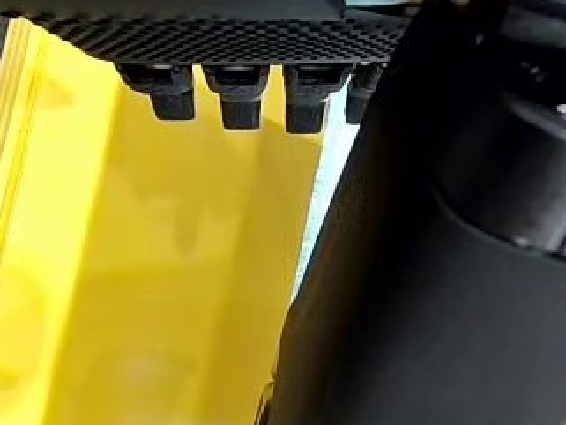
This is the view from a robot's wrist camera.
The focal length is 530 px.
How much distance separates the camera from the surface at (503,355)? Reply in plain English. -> Around 7.0cm.
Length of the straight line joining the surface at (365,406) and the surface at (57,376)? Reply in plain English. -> ~52.4cm
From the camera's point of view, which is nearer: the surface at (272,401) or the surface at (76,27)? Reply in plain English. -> The closer one is the surface at (76,27).
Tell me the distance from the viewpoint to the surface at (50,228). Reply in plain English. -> Around 49.7cm.
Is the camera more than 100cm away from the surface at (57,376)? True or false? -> False
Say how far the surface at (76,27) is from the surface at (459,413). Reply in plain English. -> Just about 8.0cm.
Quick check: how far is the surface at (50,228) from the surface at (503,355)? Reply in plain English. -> ~49.2cm
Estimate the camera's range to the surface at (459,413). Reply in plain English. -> I'd say 7.7cm.
